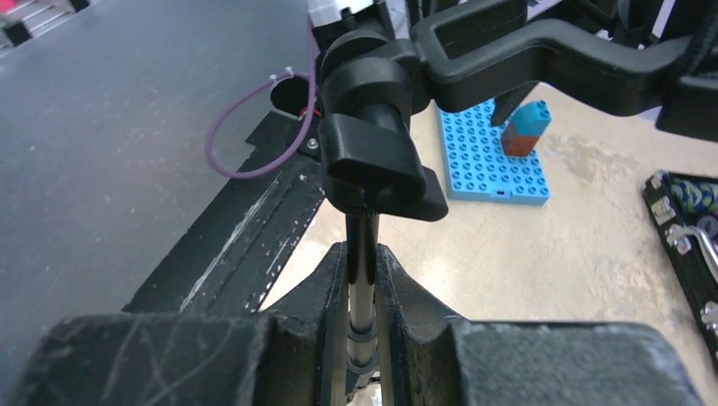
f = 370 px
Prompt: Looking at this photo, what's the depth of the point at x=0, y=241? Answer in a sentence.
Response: The camera is 36.6 cm from the point at x=0, y=241.

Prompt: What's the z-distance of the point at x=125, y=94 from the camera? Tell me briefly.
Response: 49.7 cm.

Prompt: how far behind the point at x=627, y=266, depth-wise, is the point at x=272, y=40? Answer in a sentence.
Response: The point at x=272, y=40 sits 15.9 cm further back.

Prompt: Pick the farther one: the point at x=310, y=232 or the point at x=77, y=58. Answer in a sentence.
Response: The point at x=77, y=58 is further.

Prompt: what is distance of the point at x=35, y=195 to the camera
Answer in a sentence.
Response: That's 39.8 cm.

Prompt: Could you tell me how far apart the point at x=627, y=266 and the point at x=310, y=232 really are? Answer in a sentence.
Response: My estimate is 38.0 cm.

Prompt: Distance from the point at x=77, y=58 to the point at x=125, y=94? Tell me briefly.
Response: Somewhere around 11.2 cm.

